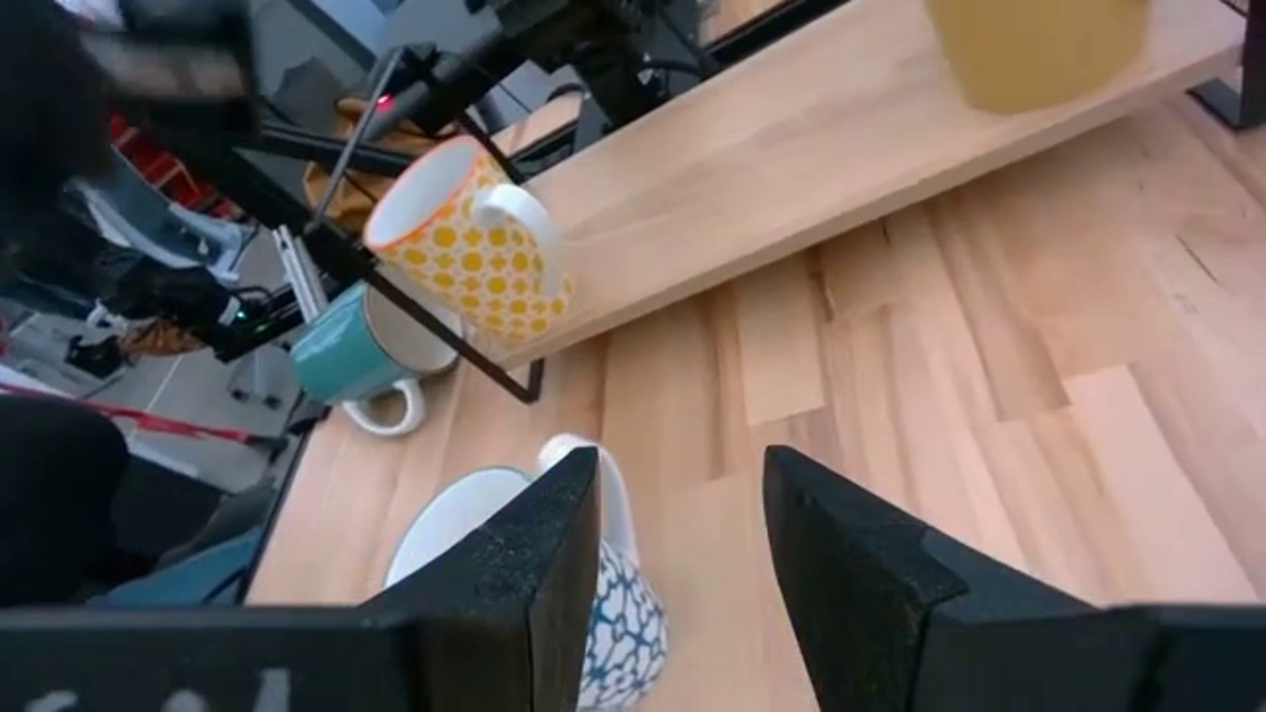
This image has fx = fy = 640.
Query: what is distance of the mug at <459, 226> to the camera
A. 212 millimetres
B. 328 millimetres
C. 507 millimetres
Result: B
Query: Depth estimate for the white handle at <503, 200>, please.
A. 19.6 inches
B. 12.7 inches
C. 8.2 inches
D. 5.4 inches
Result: B
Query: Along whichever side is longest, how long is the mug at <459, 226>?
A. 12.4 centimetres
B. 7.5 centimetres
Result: A
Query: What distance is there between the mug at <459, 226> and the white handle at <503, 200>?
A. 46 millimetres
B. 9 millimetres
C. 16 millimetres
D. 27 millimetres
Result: D
